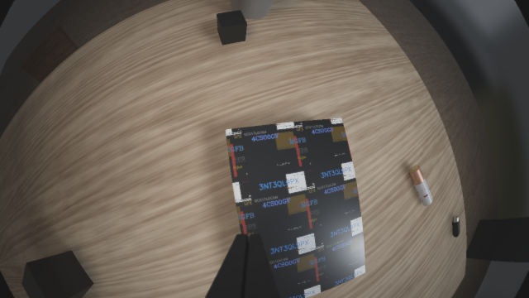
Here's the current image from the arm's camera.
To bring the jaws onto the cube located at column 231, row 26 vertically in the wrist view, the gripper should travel 150 mm up.
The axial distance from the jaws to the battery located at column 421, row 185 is 99 mm.
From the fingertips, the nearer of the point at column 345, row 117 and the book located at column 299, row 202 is the book located at column 299, row 202.
